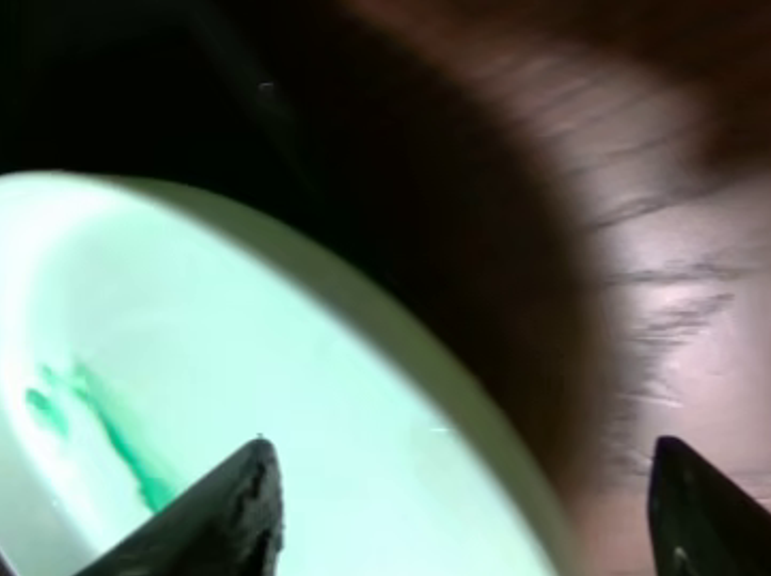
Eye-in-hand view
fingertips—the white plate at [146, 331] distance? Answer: Approximately 10.3 centimeters
